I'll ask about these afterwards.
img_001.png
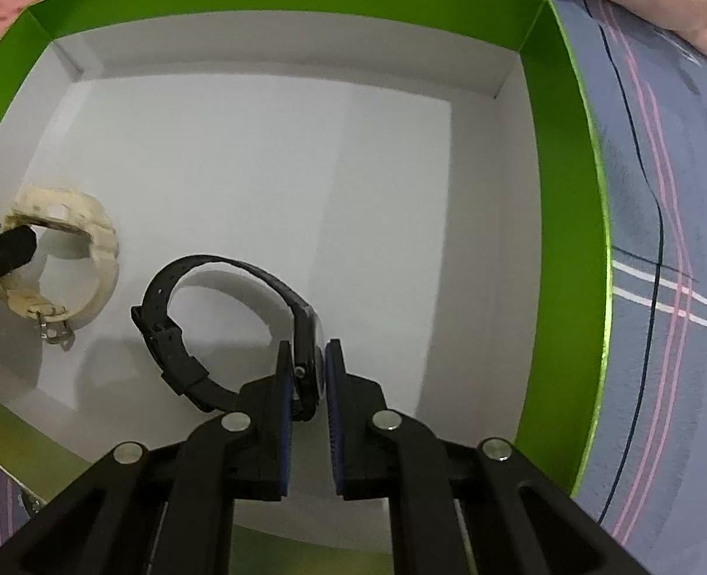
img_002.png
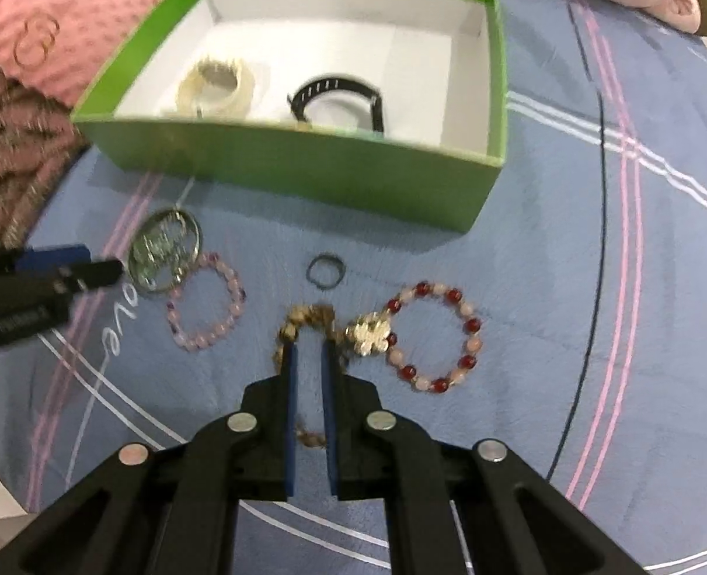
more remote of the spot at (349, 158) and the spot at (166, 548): The spot at (349, 158)
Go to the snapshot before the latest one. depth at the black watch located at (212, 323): 14 centimeters
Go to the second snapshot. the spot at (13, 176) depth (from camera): 21 centimeters
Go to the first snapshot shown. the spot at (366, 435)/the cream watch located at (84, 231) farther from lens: The cream watch located at (84, 231)
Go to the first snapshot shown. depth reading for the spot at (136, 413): 13 centimeters
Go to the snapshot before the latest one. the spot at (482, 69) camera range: 14 centimeters
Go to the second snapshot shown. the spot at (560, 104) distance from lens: 23 centimeters
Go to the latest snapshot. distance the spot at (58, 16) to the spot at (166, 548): 40 centimeters
